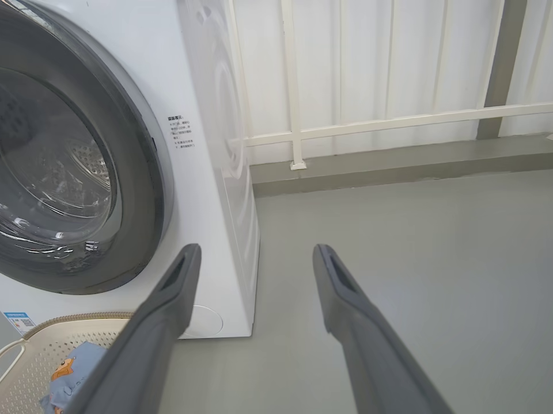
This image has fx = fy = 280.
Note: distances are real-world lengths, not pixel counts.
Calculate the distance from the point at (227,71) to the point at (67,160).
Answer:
13.8 in.
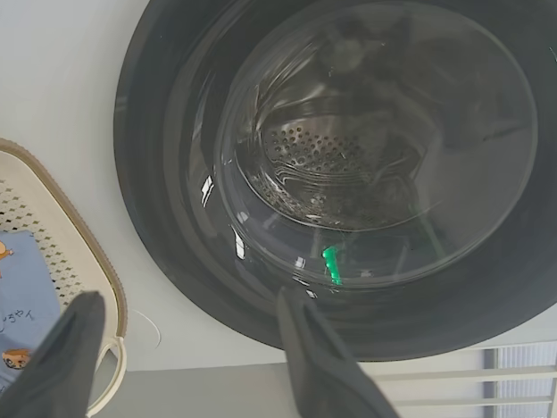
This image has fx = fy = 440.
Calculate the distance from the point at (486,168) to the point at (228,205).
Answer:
10.4 in.
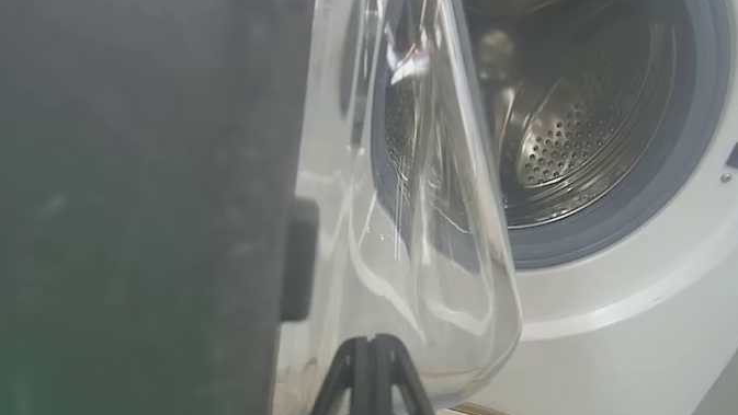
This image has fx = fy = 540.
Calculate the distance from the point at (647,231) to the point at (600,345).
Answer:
4.9 in.
